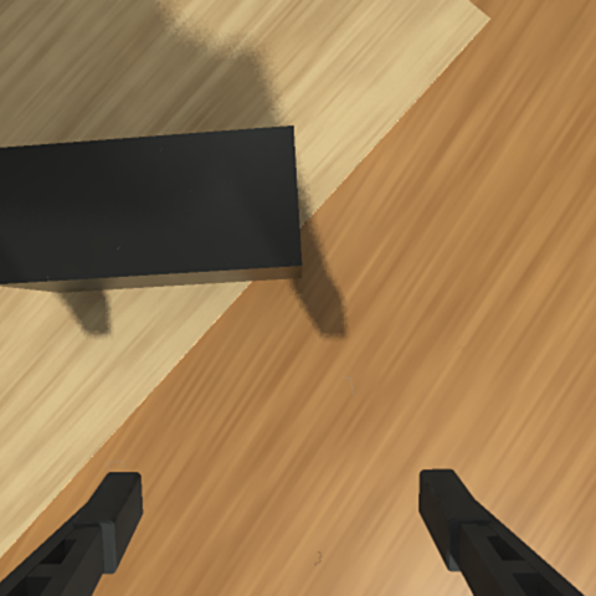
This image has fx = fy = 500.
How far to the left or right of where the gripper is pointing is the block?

left: 3.8 cm

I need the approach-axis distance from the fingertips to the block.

2.0 cm

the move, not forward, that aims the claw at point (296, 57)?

right: 0.6 cm; up: 12.8 cm

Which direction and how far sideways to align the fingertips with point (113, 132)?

left: 6.0 cm

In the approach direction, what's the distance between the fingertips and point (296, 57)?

7.0 cm

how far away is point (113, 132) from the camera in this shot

18.3 cm

